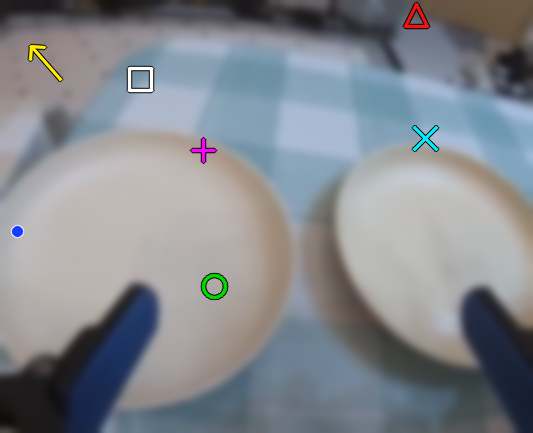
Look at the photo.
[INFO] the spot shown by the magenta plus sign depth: 31.6 centimetres
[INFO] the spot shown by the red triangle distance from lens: 216.9 centimetres
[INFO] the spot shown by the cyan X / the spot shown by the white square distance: 36.9 centimetres
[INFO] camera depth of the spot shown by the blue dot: 24.5 centimetres
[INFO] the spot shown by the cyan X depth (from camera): 41.6 centimetres
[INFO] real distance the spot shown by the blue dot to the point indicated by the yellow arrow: 185.1 centimetres
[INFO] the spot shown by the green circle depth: 26.2 centimetres
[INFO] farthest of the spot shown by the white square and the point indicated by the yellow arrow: The point indicated by the yellow arrow
